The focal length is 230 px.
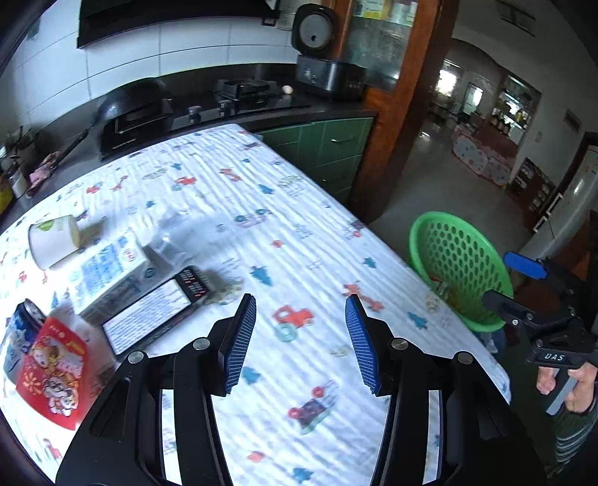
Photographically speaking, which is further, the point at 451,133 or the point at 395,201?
the point at 451,133

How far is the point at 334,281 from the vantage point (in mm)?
260

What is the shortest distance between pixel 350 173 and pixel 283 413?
1144 mm

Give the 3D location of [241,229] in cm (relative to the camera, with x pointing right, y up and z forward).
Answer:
(-7.7, 1.5, 29.2)

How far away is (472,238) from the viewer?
0.415 meters

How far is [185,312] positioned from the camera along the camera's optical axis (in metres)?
0.194

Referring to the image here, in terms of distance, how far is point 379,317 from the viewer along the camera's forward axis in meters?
0.236

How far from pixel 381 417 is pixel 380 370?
0.162 metres

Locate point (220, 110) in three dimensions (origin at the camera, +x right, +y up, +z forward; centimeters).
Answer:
(-26.2, 42.6, 63.0)

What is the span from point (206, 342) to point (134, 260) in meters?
0.176

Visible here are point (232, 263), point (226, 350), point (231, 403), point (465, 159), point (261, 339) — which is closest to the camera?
point (226, 350)

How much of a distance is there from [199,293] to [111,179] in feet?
1.139

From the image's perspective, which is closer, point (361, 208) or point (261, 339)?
point (261, 339)

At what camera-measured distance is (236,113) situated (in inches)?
24.77

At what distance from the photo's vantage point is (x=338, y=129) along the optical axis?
86.1 cm

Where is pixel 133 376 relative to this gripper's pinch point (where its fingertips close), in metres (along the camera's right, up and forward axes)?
(-0.057, -0.011, -0.078)

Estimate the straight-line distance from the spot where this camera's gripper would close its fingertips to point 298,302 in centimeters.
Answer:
11.0

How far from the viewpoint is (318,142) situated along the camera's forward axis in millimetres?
838

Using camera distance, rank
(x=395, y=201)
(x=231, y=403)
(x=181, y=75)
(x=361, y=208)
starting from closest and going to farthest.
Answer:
1. (x=231, y=403)
2. (x=181, y=75)
3. (x=361, y=208)
4. (x=395, y=201)

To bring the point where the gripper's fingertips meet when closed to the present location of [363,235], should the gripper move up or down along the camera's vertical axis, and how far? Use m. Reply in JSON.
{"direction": "up", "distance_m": 0.044}

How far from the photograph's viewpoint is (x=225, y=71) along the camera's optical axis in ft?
2.684

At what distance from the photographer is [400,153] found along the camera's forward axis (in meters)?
1.095

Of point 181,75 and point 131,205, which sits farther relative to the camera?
point 181,75

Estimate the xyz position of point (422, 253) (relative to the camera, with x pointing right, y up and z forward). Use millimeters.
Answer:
(279, -27, 479)

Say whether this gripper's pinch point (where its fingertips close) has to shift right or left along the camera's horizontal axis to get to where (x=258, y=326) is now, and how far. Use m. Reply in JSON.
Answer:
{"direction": "left", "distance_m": 0.041}

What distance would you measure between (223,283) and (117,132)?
665 mm

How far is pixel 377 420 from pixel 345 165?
106.6 cm
